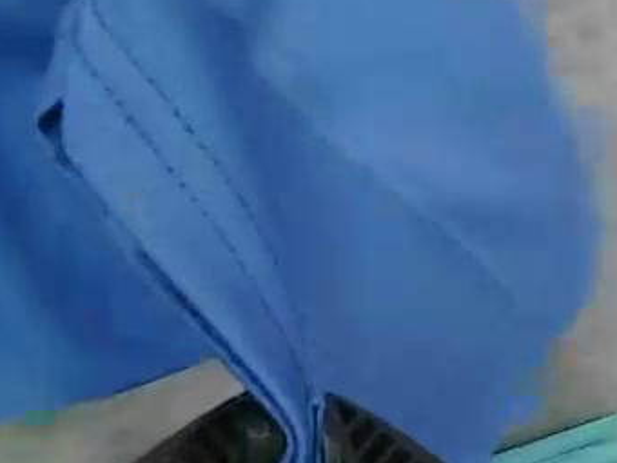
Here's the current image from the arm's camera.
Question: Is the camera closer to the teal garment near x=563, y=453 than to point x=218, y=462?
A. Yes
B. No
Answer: B.

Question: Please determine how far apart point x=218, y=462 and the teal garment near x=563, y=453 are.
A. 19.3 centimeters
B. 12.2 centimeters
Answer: A.

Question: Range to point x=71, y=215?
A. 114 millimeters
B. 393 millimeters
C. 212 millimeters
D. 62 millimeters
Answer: C.

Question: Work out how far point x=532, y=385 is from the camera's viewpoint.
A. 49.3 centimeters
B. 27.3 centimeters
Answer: B.

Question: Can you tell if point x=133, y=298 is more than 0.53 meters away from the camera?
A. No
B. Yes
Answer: A.

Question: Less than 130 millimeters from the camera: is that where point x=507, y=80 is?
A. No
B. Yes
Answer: A.

